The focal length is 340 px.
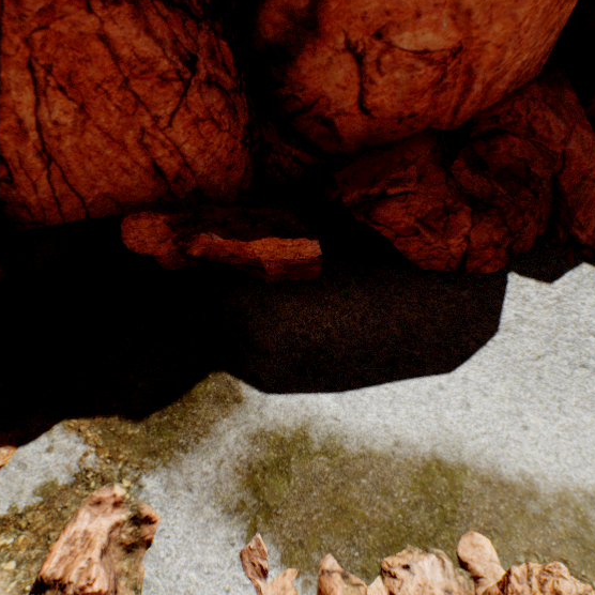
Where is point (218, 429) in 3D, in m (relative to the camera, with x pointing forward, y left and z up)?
(8.53, 2.01, -3.36)

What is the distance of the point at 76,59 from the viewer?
979 centimetres

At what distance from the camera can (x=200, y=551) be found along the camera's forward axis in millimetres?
7210

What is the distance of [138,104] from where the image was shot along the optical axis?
10.8m

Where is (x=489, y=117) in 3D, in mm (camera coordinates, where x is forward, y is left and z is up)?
(14233, -7647, 7207)

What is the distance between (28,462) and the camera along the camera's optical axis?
7.64 meters

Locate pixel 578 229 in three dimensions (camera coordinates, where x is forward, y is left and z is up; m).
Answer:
(14.20, -11.12, 2.68)

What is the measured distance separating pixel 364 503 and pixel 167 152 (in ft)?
39.7

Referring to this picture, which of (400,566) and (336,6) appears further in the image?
(336,6)

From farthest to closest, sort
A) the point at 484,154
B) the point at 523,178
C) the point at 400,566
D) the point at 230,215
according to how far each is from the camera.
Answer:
1. the point at 484,154
2. the point at 523,178
3. the point at 230,215
4. the point at 400,566

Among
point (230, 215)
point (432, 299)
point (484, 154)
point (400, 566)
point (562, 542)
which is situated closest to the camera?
point (400, 566)

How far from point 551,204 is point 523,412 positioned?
9.03m

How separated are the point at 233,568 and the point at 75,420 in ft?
16.8

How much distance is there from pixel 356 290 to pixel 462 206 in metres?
5.19

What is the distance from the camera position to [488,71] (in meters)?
13.3

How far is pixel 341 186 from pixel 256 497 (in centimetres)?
1111

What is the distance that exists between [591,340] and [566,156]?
7402mm

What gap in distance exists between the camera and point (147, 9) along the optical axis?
10.1 meters

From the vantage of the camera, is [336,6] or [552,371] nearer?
[552,371]

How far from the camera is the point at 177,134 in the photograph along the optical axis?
1150cm

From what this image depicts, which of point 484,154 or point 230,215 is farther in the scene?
point 484,154

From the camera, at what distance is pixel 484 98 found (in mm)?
14164

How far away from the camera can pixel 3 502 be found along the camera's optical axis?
7.10m
